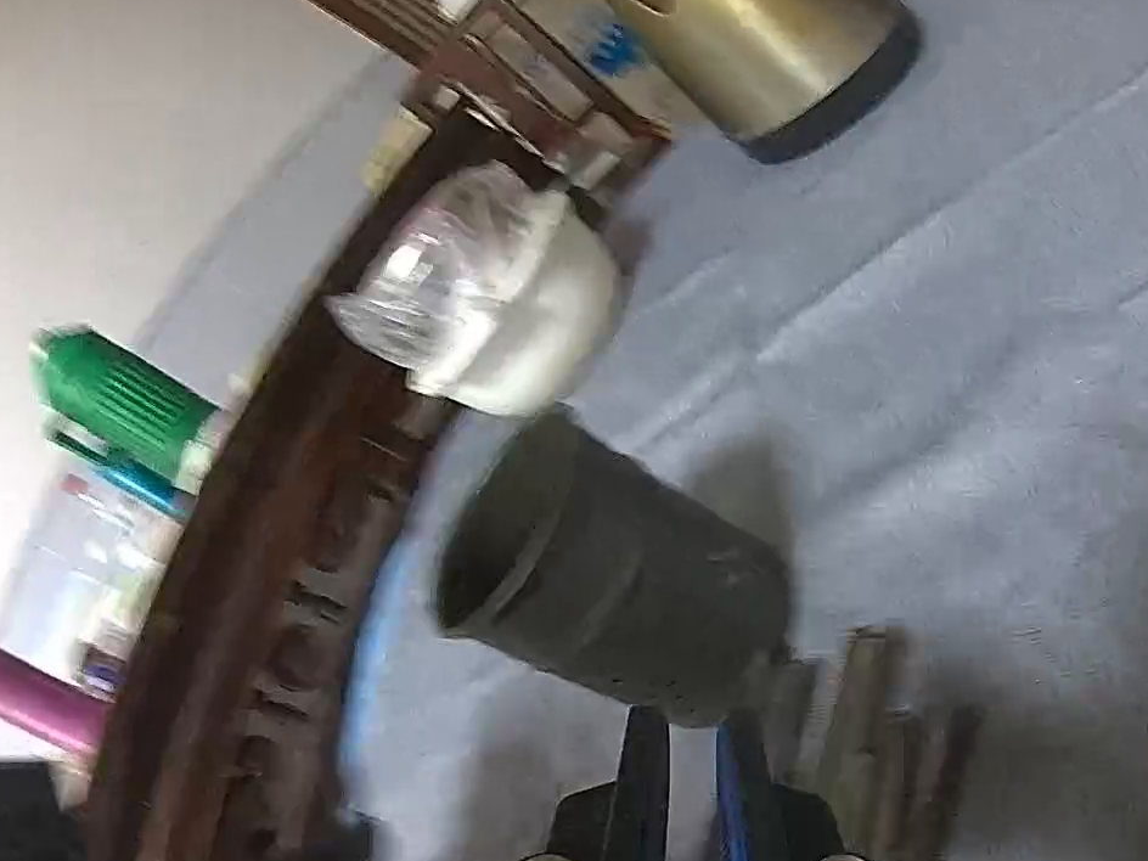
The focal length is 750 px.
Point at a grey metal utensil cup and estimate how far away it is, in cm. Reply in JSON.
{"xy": [580, 564], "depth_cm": 21.0}
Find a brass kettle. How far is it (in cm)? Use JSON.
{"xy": [782, 43], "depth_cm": 36.7}
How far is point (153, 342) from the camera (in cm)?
137.7
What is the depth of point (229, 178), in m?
1.576
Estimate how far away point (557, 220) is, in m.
0.483
